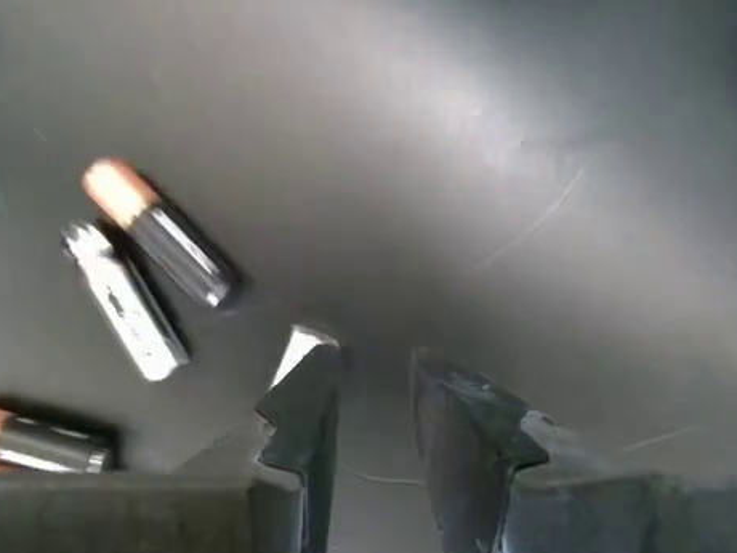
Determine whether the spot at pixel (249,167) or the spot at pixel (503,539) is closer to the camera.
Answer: spot at pixel (503,539)
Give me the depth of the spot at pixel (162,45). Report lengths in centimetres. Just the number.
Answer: 15.2
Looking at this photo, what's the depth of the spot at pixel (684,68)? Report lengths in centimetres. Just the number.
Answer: 14.6
